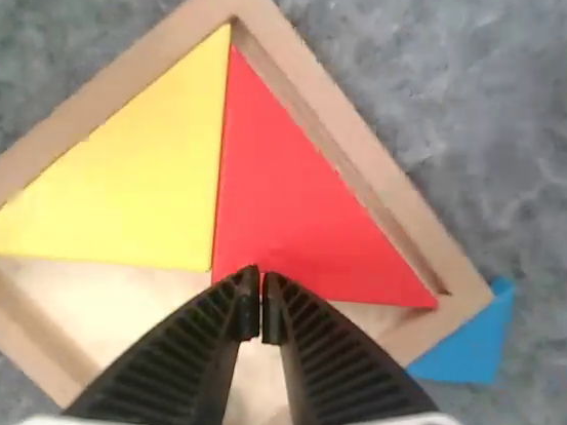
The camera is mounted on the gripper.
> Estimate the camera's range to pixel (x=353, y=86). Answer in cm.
Roughly 14 cm.
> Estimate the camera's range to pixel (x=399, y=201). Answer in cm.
Roughly 13 cm.
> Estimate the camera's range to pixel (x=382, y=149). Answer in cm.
Roughly 13 cm.
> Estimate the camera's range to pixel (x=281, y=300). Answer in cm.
Roughly 11 cm.
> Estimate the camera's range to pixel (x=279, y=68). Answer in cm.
Roughly 12 cm.
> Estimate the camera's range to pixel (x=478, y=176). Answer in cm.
Roughly 14 cm.
